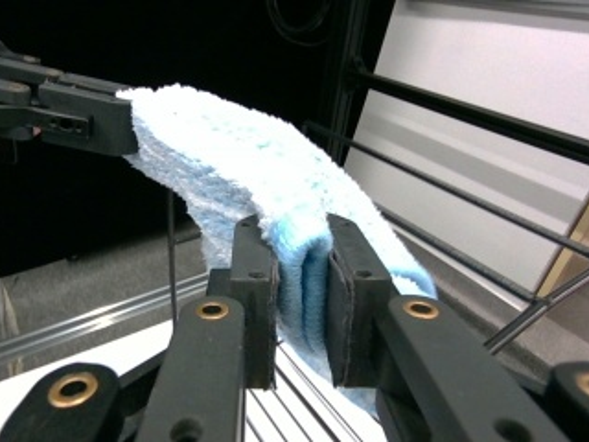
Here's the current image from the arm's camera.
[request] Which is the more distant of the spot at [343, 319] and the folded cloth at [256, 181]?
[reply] The folded cloth at [256, 181] is further.
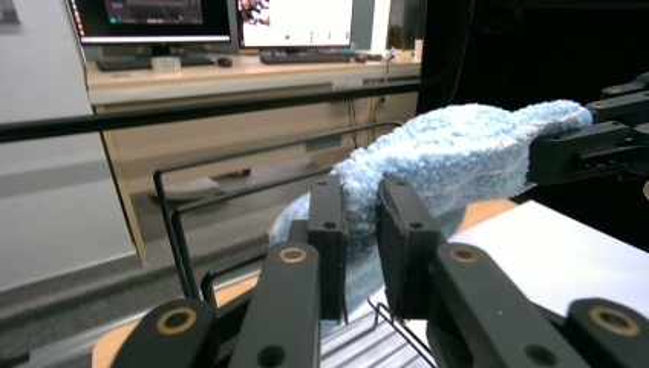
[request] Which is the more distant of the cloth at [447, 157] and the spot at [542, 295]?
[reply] The spot at [542, 295] is further.
